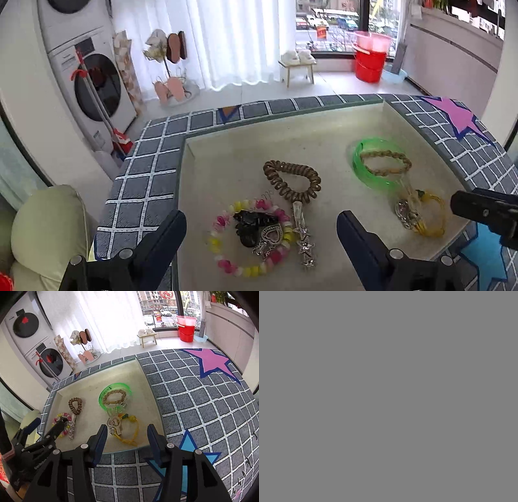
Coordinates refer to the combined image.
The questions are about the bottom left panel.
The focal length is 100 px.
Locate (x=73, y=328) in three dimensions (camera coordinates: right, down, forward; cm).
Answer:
(-92.8, -127.6, 121.1)

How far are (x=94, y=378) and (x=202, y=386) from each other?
280mm

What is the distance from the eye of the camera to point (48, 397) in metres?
0.338

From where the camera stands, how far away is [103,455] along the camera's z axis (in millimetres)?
160

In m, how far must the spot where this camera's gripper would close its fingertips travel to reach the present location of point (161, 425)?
0.050

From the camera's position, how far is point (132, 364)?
9.81 inches

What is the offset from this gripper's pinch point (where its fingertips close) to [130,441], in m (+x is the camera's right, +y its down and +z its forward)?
(0.005, 0.029, 0.029)

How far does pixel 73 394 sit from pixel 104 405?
0.498ft

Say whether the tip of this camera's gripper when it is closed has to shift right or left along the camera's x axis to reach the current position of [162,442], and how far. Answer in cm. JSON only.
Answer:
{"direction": "right", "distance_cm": 2.9}

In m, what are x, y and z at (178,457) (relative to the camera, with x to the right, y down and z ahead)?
(0.037, 0.039, 0.055)

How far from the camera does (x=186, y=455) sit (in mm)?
59

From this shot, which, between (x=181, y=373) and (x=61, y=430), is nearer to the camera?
(x=61, y=430)

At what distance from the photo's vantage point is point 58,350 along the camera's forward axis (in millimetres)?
1233

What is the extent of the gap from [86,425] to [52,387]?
4.614 feet

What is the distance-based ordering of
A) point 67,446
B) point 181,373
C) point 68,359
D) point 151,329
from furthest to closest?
point 68,359, point 151,329, point 181,373, point 67,446

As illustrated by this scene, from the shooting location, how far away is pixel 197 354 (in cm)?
23.6

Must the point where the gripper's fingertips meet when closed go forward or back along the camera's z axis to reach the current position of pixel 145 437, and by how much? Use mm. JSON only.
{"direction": "forward", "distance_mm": 28}

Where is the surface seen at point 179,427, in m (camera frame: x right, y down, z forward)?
(0.091, 0.045, 0.151)

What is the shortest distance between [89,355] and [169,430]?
1.725m

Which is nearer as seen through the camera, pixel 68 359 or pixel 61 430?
pixel 61 430

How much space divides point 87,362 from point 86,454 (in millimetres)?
1811

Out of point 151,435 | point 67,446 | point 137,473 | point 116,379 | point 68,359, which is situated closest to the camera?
point 151,435

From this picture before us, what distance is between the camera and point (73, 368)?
162.7 centimetres

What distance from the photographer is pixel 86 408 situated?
23.0cm

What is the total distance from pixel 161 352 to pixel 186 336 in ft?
4.972

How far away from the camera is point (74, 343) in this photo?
1.308m

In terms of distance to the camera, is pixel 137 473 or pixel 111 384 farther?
pixel 111 384
